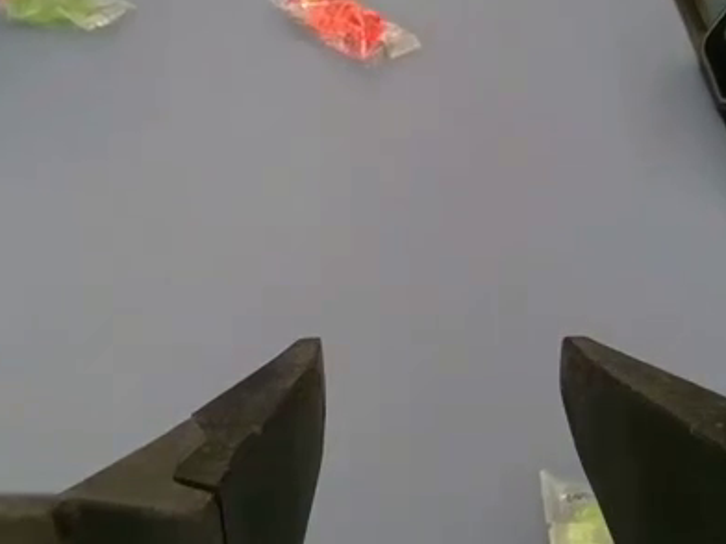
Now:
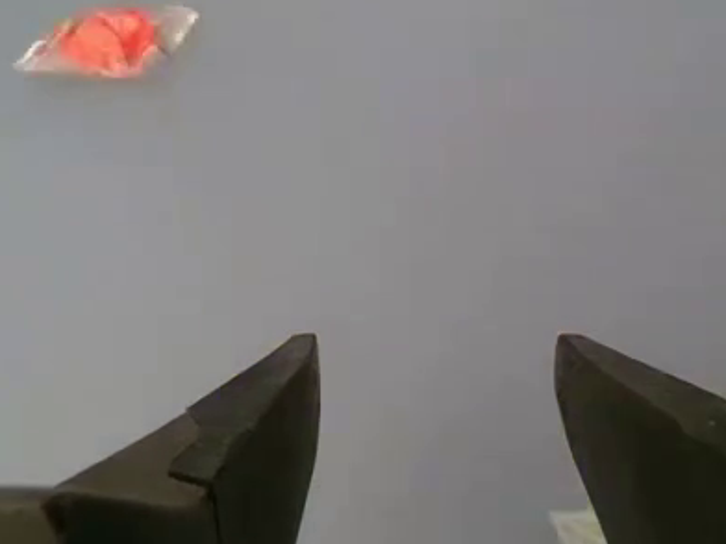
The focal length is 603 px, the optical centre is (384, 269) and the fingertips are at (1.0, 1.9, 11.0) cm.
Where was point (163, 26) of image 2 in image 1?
[392, 38]
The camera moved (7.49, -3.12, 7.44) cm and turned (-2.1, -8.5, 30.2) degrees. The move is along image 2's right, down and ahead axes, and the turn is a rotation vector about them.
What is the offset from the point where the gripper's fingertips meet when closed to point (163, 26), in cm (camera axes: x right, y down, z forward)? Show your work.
In image 1: (392, 38)
Lens distortion: small
Corrected for the turn = (392, 38) rotated by (2.1, 8.5, -30.2) degrees = (353, 18)
Shift in x = 353 - 163 = 190 px
Pixels from centre = 353 - 384 = -31 px
Depth = (focal length * move right - pixels from centre * move ahead) / shift = (603 * 7.49 - (-31) * 7.44) / 190 = (4516.47 - (-230.64)) / 190 = 4747.11 / 190 = 25.0 cm
Right of the camera = (x - centre x) * depth / focal length = (163 - 384) * 25.0 / 603 = -9.2 cm
Down from the camera = (y - centre y) * depth / focal length = (26 - 269) * 25.0 / 603 = -10.1 cm
Offset = (right, down, depth) - fingertips = (-9.2, -10.1, 25.0) - (1.0, 1.9, 11.0) = (-10.2, -12.0, 14.0) cm
Between the fingers? no
